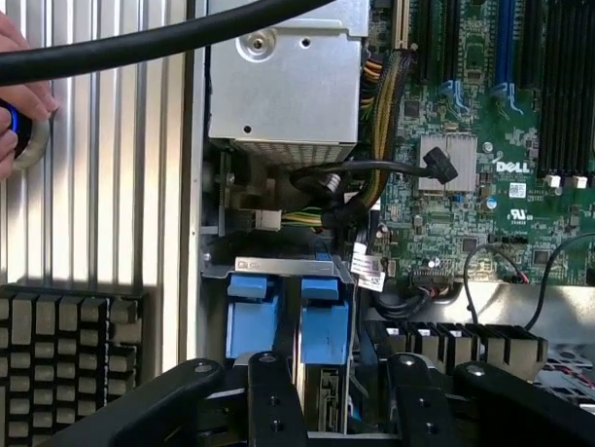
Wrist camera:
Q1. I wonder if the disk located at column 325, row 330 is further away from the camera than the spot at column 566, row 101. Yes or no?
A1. no

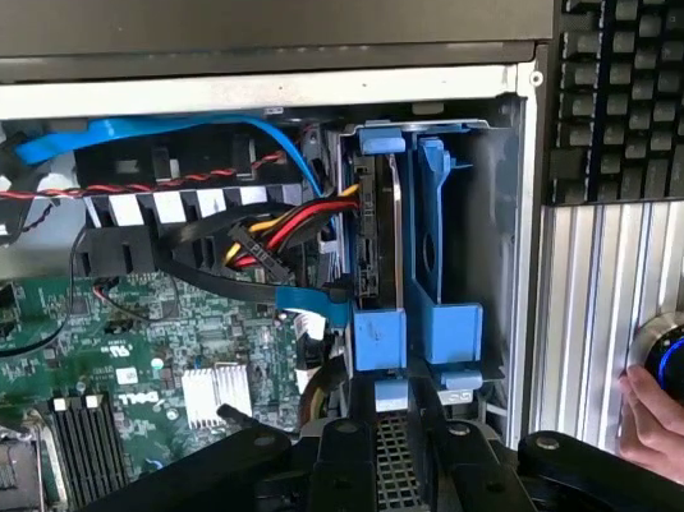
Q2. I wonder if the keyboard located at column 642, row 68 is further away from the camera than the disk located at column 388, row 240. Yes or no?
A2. yes

